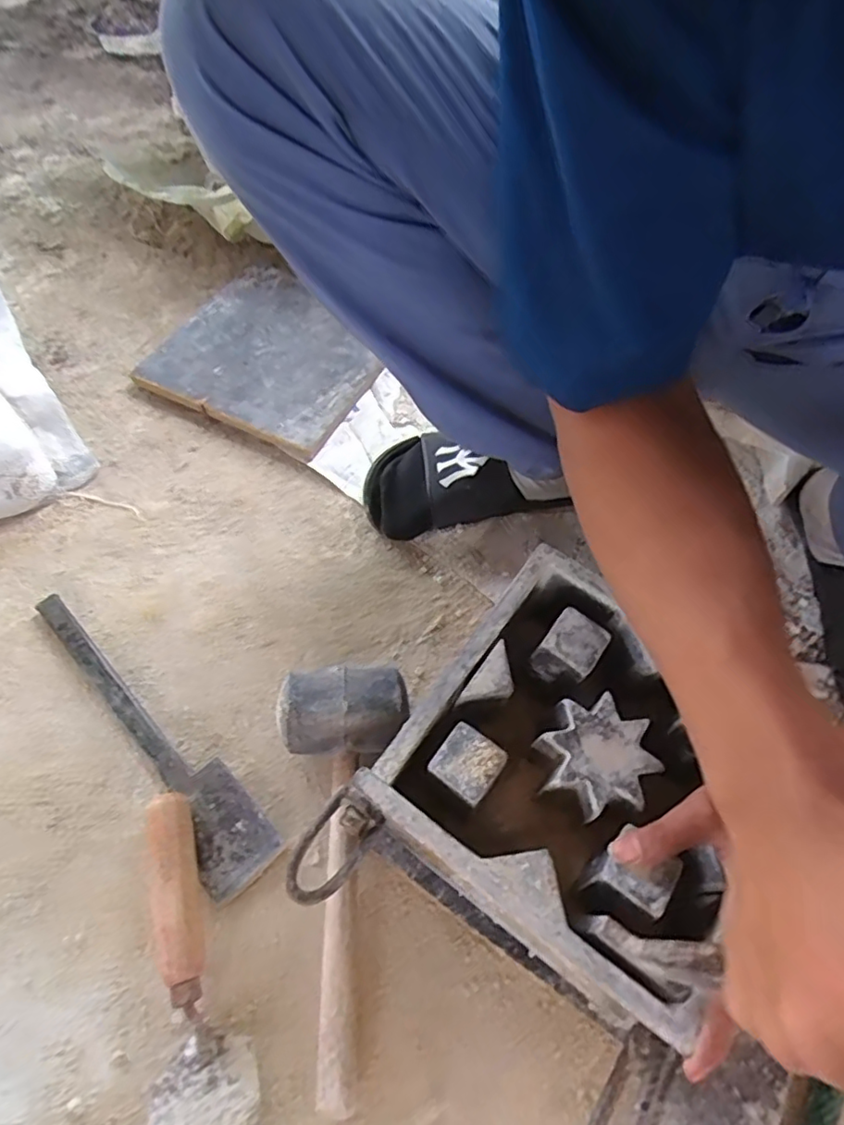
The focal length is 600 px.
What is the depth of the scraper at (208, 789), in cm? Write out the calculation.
Edges: (56, 595), (237, 897)
Real span ≈ 30.2 cm
Apparent span = √((237 − 56)² + (897 − 595)²) = 352 px
Depth = focal length × real span ÷ apparent span = 600 × 30.2 ÷ 352 = 51.5 cm
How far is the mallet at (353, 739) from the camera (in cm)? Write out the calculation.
Edges: (382, 666), (321, 1115)
Real span ≈ 33.2 cm
Apparent span = √((382 − 321)² + (1115 − 666)²) = 453 px
Depth = focal length × real span ÷ apparent span = 600 × 33.2 ÷ 453 = 44.0 cm
